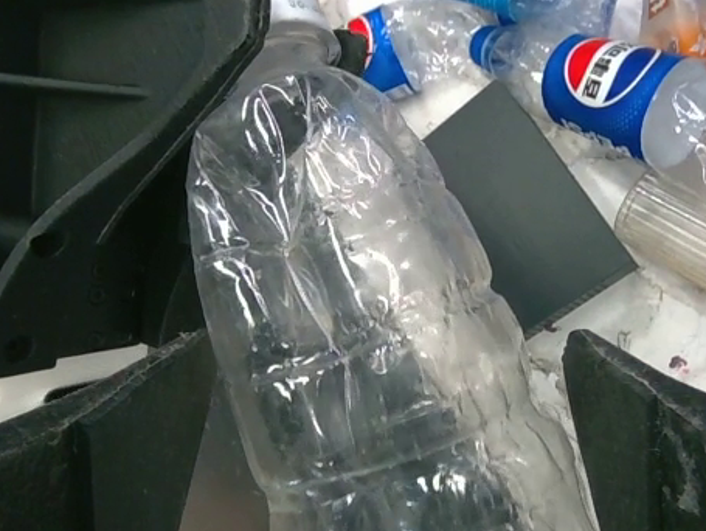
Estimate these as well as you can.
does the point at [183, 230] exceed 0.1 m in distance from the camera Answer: yep
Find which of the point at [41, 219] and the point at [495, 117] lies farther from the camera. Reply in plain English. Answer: Of the pair the point at [41, 219] and the point at [495, 117], the one farther out is the point at [495, 117].
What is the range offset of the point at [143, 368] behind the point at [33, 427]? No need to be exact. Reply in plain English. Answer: The range offset of the point at [143, 368] beyond the point at [33, 427] is 0.03 m.
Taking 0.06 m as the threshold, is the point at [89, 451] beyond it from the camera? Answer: yep
